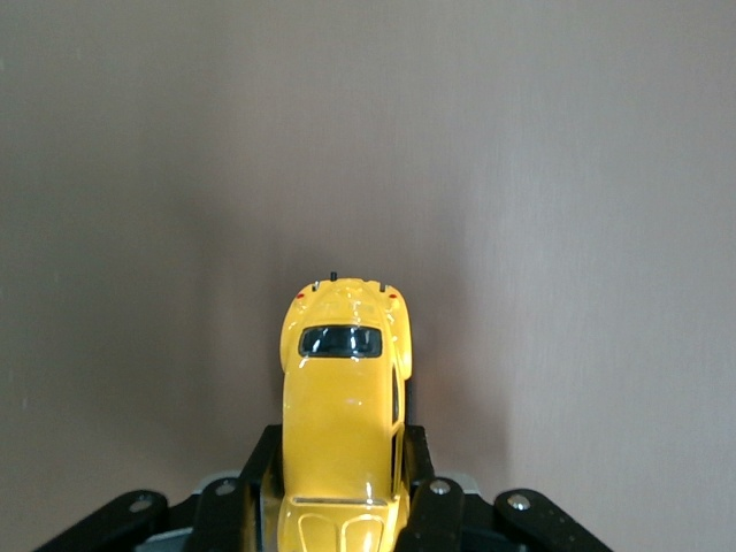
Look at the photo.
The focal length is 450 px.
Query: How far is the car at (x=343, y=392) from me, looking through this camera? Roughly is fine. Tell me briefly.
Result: 13 centimeters.
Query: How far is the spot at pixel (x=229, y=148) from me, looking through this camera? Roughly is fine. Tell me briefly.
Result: 18 centimeters.
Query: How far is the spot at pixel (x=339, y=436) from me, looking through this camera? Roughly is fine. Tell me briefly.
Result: 13 centimeters.
